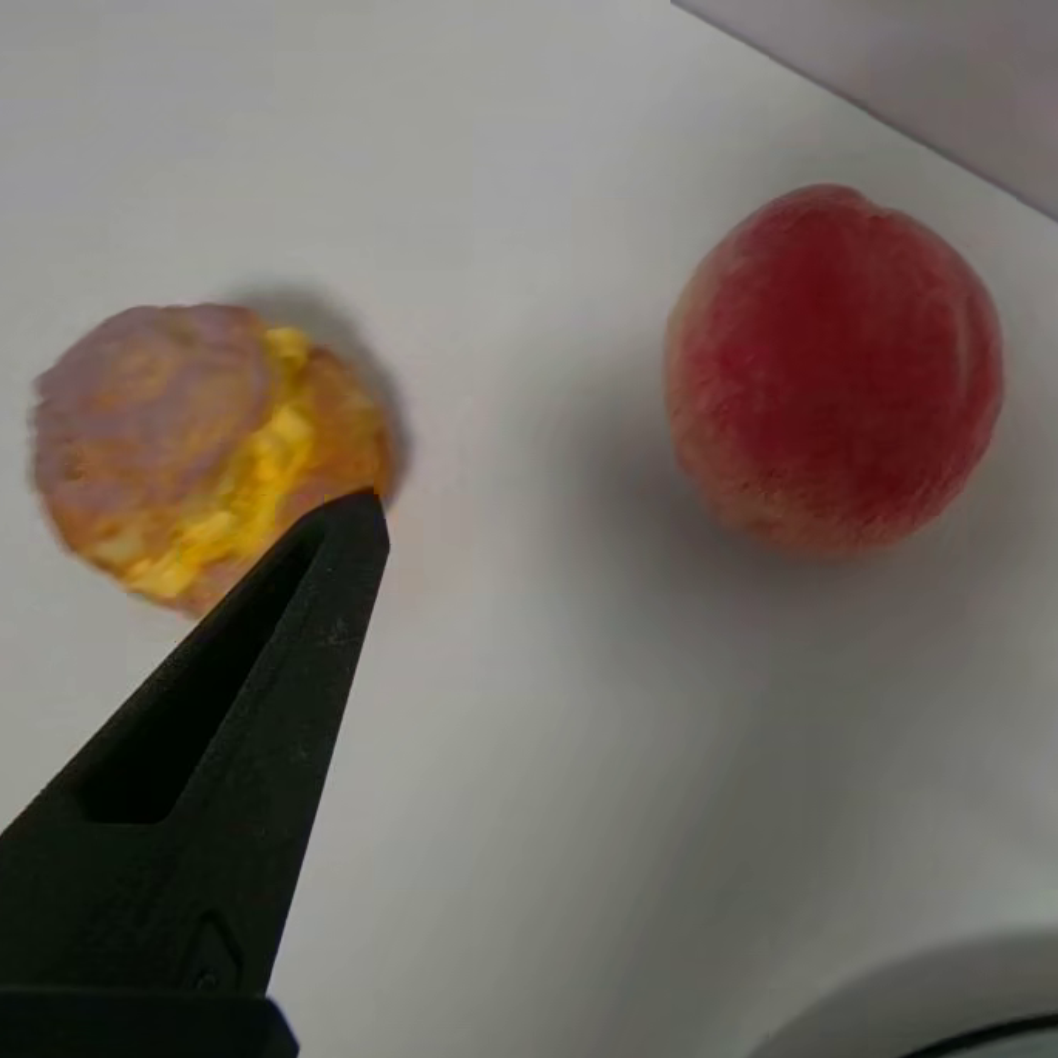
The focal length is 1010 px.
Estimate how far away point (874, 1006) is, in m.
0.236
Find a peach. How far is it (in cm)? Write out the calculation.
Position in the image: (831, 337)
Edge pixels: (753, 533), (910, 218)
Span in the image = sqrt((910 - 753)^2 + (533 - 218)^2) = 352 px
Actual span ≈ 7.0 cm
Depth = focal length * actual span / span in the image = 1010 * 7.0 / 352 = 20.1 cm
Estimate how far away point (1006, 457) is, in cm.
26.7
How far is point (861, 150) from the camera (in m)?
0.294
